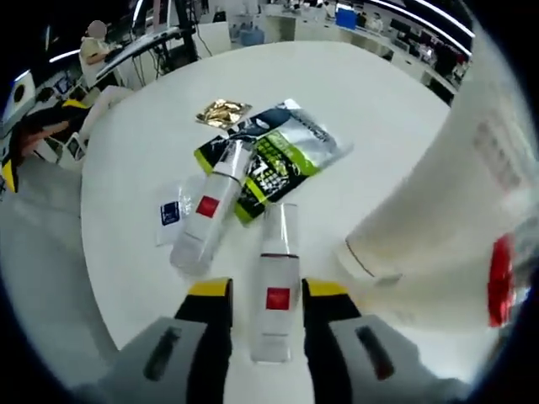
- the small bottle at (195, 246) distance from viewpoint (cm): 11.6
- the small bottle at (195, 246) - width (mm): 25
